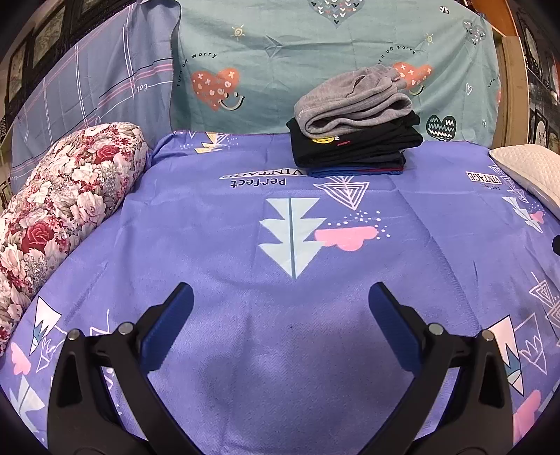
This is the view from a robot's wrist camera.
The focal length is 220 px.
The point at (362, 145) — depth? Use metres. Roughly 0.341 m from the viewpoint.
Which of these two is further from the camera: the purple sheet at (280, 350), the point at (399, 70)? The point at (399, 70), I'd say.
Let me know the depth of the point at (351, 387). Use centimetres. Approximately 12.6 cm.
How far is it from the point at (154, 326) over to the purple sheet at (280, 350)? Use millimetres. Around 128 mm.
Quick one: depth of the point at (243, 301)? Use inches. Estimated at 8.2 in.
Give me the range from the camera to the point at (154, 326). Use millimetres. It's roughly 67 mm from the lens.
